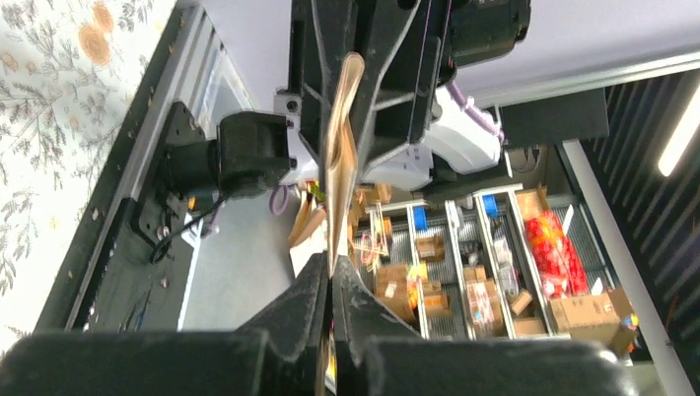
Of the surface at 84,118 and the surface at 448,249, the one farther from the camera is the surface at 448,249.
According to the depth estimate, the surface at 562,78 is 31 in from the camera.
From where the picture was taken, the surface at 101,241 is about 15 in away.
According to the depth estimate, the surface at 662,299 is 148 in from the camera.
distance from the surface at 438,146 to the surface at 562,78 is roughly 18 in
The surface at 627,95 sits 146 in from the camera.
